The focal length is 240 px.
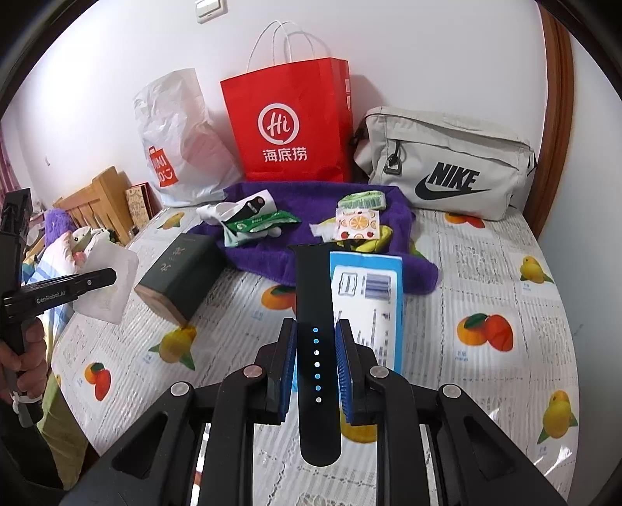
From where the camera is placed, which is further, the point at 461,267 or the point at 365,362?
the point at 461,267

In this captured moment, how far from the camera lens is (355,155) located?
0.43m

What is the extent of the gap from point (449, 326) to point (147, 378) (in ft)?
1.25

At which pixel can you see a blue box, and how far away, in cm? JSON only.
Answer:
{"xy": [369, 296], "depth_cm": 21.8}

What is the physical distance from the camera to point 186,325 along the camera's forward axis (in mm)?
285

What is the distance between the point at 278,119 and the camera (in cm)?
38.3

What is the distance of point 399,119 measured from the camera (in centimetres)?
34.0

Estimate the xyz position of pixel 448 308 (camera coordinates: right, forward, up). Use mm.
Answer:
(164, 260, -54)

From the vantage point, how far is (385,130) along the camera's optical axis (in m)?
0.36

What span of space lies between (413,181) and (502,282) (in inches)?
8.97

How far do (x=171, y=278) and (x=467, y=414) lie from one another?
12.29 inches

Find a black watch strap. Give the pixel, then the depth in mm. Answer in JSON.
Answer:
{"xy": [315, 296], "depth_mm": 134}

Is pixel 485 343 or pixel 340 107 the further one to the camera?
pixel 340 107

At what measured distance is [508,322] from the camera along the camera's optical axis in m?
0.23

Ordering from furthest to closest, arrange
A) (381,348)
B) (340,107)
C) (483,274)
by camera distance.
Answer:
(340,107) > (483,274) > (381,348)

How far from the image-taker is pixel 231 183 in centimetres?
50.6

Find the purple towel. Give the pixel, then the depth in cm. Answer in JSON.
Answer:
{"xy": [272, 257], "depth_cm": 30.4}

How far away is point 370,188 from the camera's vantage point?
0.41 meters

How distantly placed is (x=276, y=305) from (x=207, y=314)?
0.326 ft

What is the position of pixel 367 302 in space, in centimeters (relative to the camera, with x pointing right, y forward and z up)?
(4.7, 21.4, -3.4)
